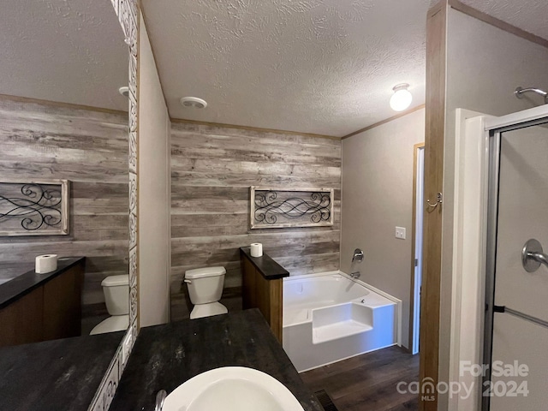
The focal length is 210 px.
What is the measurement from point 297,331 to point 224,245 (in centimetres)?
122

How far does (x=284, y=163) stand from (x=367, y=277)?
1.76 m

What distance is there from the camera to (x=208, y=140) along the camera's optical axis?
248 cm

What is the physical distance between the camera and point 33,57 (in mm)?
431

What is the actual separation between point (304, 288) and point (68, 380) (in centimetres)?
254

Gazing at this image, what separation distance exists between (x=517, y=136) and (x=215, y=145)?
2.42 m

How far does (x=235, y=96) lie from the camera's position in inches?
73.5

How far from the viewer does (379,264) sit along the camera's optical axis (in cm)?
249

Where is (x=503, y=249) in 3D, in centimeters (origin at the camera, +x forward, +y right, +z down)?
(113, 122, 23)

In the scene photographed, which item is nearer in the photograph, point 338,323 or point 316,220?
point 338,323

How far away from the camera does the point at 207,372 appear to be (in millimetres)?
792

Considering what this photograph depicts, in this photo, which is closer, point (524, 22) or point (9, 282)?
point (9, 282)

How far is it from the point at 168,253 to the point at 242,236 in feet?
2.73

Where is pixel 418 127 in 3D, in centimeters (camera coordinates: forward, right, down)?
(208, 140, -76)

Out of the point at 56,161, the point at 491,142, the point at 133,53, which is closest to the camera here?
the point at 56,161

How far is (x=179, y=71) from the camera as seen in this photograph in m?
1.50

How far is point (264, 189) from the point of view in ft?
8.73

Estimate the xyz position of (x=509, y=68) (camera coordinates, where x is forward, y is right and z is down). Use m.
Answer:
(1.19, 1.31, -0.76)

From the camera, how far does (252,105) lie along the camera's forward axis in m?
2.05

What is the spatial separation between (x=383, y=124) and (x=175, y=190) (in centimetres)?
247

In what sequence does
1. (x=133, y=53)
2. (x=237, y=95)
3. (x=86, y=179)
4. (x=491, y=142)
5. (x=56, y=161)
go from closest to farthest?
(x=56, y=161) < (x=86, y=179) < (x=133, y=53) < (x=491, y=142) < (x=237, y=95)

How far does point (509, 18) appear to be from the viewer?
1.12 metres

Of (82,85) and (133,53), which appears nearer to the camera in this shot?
(82,85)
